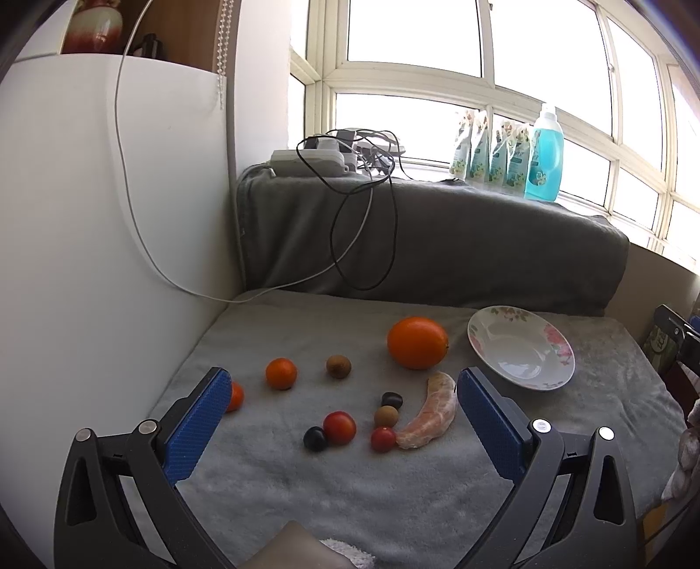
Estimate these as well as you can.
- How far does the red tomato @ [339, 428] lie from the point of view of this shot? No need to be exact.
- 23 cm
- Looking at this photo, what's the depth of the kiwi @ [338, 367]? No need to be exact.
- 30 cm
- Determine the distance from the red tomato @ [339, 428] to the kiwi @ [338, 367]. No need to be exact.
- 8 cm
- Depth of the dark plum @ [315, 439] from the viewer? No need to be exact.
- 22 cm
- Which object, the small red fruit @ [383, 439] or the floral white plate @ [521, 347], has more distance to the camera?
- the floral white plate
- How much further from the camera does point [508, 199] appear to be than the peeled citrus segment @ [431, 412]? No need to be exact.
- 12 cm
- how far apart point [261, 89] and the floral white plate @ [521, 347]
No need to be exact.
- 67 cm
